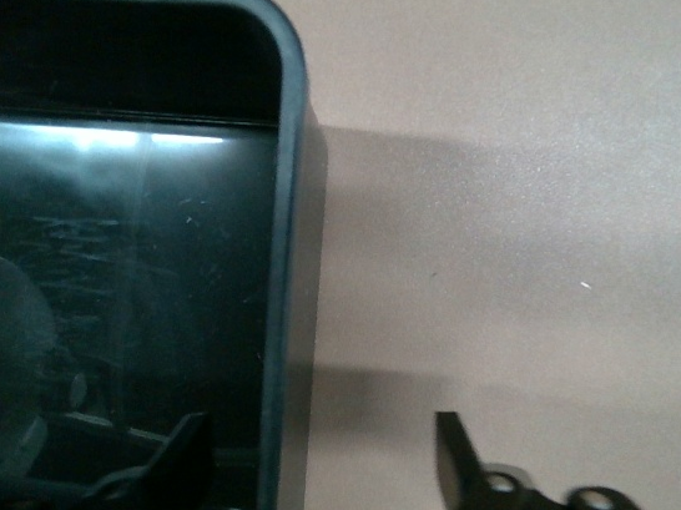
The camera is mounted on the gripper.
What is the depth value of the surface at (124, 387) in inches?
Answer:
About 7.8 inches
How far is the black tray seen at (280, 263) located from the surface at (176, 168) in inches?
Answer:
About 4.5 inches
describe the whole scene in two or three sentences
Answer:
A black bin or tray with a rounded corner and a glossy inside fills the left side, reflecting bright lights. It sits on a plain beige surface with soft shadows and a few tiny specks. Black gripper parts poke in along the bottom edge.
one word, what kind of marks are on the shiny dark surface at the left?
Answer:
Scratches
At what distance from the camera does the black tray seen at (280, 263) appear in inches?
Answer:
About 3.6 inches
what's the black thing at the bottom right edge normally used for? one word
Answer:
Gripping
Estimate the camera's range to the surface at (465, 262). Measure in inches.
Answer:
About 7.2 inches
